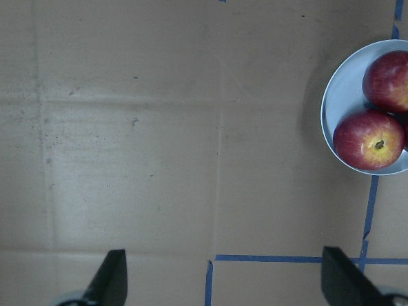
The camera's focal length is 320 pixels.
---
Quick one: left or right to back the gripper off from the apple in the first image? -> left
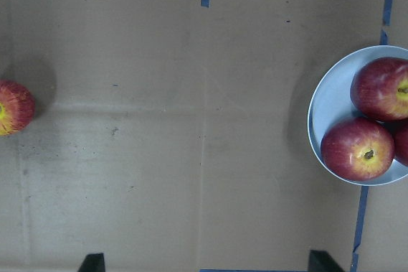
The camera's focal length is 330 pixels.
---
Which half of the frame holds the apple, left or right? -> left
